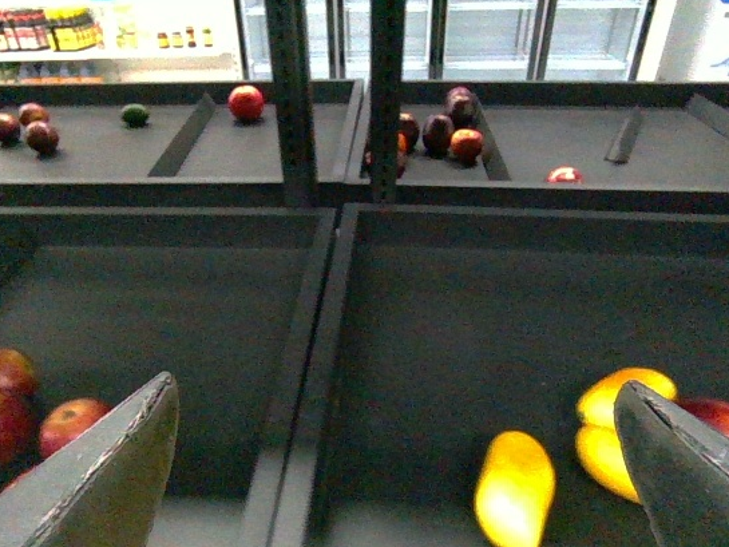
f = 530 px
> Which is closest to the camera between the mango @ (512, 490) and pixel (32, 131)?
a: the mango @ (512, 490)
b: pixel (32, 131)
a
> please estimate depth for pixel (6, 503)
a: 0.134 metres
b: 0.276 metres
c: 0.065 metres
c
> Give me the range from the camera to pixel (392, 536).
a: 1.015 metres
b: 0.474 metres
b
> Guess how far pixel (58, 543) is from the lens.
a: 0.064 metres
b: 0.101 metres
a
> Pixel (365, 240) — depth?
a: 0.899 metres
b: 1.296 metres
a
> what depth is pixel (308, 178) at
a: 0.591 metres
b: 0.416 metres
c: 0.841 metres
d: 0.292 metres
c
> How far does pixel (690, 475) lie from the point of view of this shot?
a: 0.081 metres
b: 0.120 metres
a
> How far are the mango @ (512, 490) and pixel (392, 536) from each other?
a: 0.232 metres
b: 0.116 metres
b
